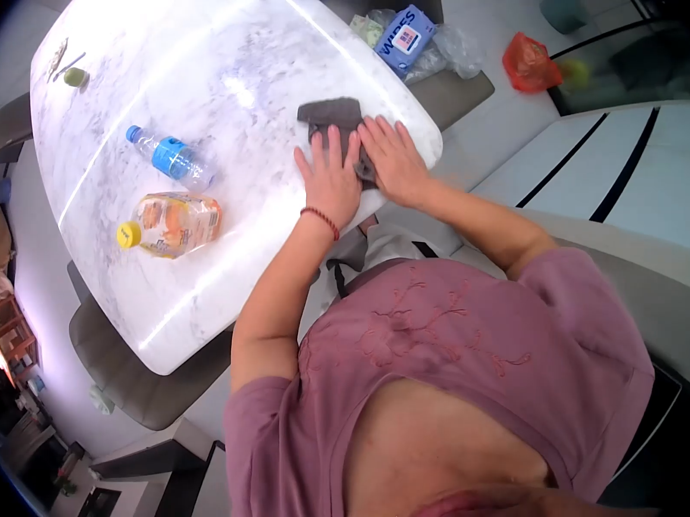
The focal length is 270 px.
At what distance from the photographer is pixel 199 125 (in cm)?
38.2

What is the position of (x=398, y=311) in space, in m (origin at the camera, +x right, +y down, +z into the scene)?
(0.050, 0.050, 0.242)

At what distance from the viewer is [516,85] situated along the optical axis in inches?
39.46

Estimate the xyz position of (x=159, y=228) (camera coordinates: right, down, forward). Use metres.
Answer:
(-0.305, -0.046, 0.356)

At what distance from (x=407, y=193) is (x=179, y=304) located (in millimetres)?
481

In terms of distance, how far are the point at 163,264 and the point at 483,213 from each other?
22.34 inches

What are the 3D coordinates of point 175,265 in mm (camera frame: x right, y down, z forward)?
(-330, 15, 440)

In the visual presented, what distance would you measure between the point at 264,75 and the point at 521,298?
49.3cm

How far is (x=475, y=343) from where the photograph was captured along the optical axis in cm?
18.2

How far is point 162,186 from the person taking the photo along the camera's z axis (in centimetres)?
40.7

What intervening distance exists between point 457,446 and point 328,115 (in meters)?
0.427

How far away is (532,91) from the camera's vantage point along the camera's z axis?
1016 millimetres

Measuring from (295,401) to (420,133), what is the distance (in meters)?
0.425

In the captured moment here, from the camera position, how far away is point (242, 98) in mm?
375

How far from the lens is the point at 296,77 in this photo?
371 mm

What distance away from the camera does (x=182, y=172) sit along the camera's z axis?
347mm

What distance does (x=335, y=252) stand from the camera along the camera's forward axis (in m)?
1.234

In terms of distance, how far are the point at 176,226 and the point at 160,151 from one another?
0.466 feet
